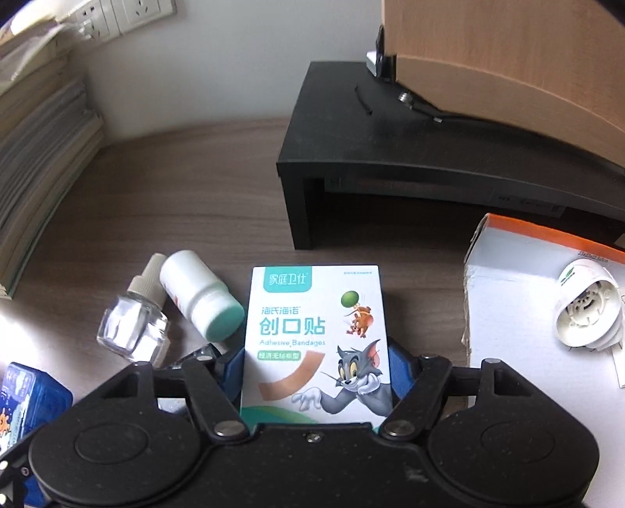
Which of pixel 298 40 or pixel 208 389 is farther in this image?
pixel 298 40

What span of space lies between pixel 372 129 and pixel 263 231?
0.110 meters

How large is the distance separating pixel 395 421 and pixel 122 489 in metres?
0.059

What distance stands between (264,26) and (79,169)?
32.6 centimetres

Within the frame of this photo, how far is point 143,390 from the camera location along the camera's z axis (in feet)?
0.224

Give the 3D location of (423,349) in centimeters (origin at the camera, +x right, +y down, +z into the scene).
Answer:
(6.5, 4.5, 16.2)

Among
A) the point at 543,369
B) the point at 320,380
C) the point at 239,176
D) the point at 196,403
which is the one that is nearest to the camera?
the point at 196,403

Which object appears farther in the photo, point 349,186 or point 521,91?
point 349,186

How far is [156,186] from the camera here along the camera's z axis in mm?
265

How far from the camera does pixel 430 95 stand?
14.9cm

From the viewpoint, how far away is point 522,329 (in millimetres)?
157

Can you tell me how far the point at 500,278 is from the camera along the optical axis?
178 mm

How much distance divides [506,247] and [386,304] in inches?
3.61

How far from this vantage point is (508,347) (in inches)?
6.01

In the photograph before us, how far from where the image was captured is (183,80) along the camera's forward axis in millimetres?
283

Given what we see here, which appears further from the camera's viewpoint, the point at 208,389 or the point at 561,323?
the point at 561,323

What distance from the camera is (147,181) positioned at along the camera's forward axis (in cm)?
27.3

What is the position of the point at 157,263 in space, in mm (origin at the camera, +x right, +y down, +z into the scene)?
(-107, -7, 179)

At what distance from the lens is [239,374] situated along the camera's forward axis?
4.38 inches

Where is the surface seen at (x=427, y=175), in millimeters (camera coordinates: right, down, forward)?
(60, -53, 140)

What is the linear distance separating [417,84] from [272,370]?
0.595 ft

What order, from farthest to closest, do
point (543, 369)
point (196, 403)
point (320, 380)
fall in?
point (543, 369) > point (320, 380) > point (196, 403)

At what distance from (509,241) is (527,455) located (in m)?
0.157
